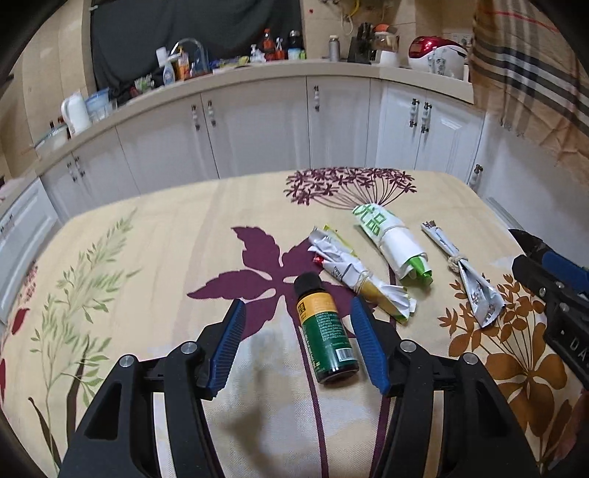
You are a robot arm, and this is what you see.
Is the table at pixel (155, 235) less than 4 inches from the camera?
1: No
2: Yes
1
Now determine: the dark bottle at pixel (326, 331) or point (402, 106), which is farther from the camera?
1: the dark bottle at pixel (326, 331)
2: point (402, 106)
2
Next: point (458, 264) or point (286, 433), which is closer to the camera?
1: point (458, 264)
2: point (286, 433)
2
